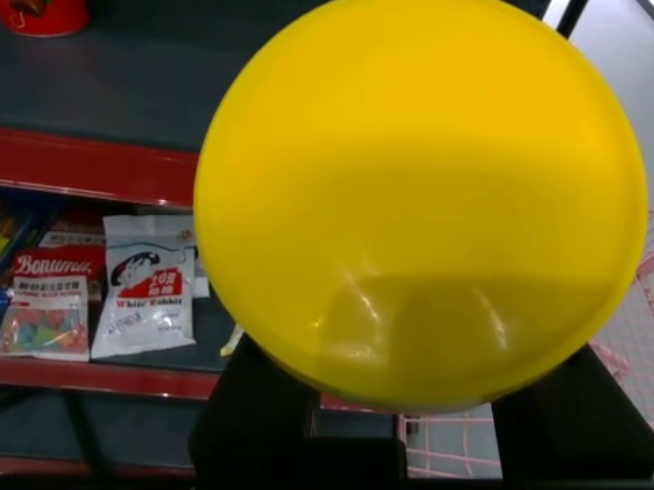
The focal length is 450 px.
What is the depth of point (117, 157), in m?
0.306
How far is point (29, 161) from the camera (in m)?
0.303
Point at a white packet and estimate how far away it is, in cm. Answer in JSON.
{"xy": [146, 321], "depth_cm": 64.6}
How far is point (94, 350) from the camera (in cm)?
63.0
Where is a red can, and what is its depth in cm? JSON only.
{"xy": [33, 25], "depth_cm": 36.3}
